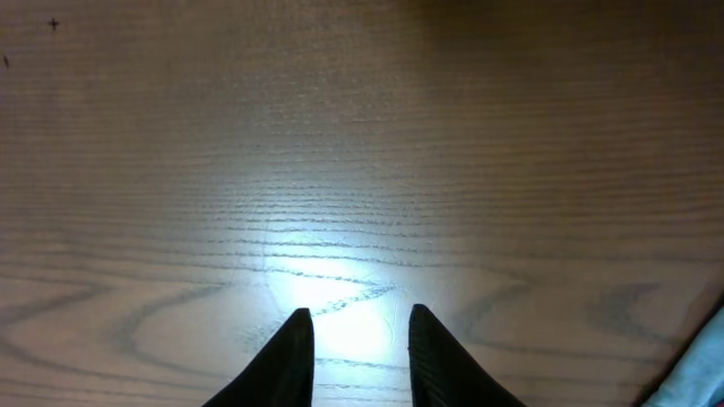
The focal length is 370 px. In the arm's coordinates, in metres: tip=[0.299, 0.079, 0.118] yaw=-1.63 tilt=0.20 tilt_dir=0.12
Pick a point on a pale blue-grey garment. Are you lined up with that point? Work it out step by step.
Pale blue-grey garment: at (692, 388)
Going straight down, the gripper lands at: (367, 209)
Offset right in the picture ≈ 0.206 m
Offset up in the picture ≈ -0.110 m
Picture right, in the arm's axes = (cos(yaw), sin(yaw)) = (cos(-1.63), sin(-1.63)) = (-0.059, -0.998)
Picture up, in the arm's axes = (-sin(yaw), cos(yaw)) = (0.998, -0.059)
Move = offset right × picture right + offset up × picture up = 0.206 × (-0.059, -0.998) + (-0.110) × (0.998, -0.059) = (-0.122, -0.199) m
Target = tip + move = (0.299, 0.079) + (-0.122, -0.199) = (0.177, -0.120) m
Length of the move = √((-0.122)² + (-0.199)²) = 0.233 m
Lined up (within 0.02 m)? 0.233 ≥ 0.02, so no
